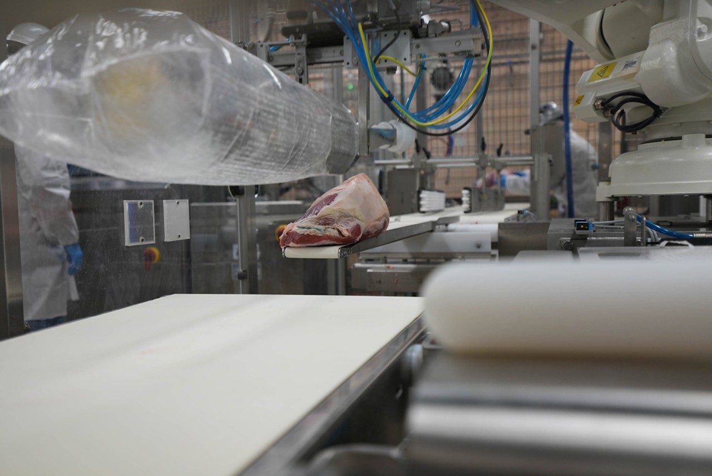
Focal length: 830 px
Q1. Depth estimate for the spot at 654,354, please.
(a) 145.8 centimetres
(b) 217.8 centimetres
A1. a

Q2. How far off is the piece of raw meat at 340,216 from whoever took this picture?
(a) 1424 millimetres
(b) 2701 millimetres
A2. b

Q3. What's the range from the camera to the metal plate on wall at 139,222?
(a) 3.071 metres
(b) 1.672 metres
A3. a

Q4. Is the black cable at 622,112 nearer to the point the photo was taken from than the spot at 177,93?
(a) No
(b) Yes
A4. a

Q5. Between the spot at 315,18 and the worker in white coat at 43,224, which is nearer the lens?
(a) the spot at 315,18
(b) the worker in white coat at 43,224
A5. a

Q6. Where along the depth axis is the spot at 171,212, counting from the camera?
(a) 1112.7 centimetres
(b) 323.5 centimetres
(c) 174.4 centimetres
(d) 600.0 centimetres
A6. b

